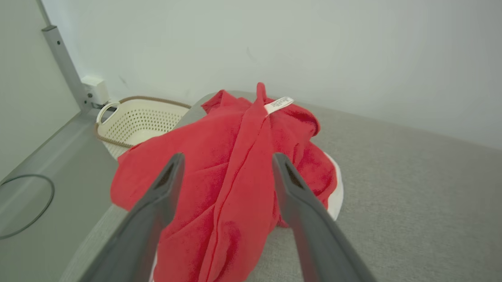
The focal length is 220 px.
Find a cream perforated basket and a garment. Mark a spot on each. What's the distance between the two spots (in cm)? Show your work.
Cream perforated basket: pixel (146, 117), depth: about 83.4 cm
Garment: pixel (226, 217), depth: about 17.1 cm
Offset in the image plane: about 32.4 cm
Depth offset = 83.4 - 17.1 = 66.3 cm
Total distance = sqrt(offset in the image plane^2 + depth offset^2) = sqrt(32.4^2 + 66.3^2) = 73.8 cm
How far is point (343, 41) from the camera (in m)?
0.474
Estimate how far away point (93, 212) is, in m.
0.590
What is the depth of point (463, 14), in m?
0.374
